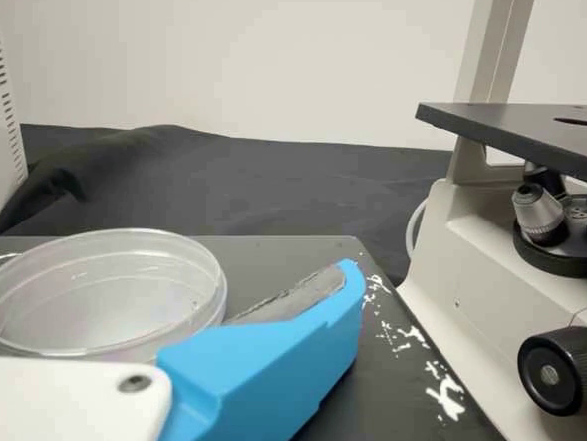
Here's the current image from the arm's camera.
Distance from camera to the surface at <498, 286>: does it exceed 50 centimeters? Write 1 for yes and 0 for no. 0
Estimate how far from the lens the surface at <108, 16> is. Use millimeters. 903 millimeters
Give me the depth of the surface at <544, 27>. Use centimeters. 84.9 centimeters
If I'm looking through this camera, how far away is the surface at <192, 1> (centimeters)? 88.4 centimeters
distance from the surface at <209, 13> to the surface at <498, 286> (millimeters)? 812 millimeters
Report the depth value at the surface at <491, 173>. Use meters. 0.367 meters
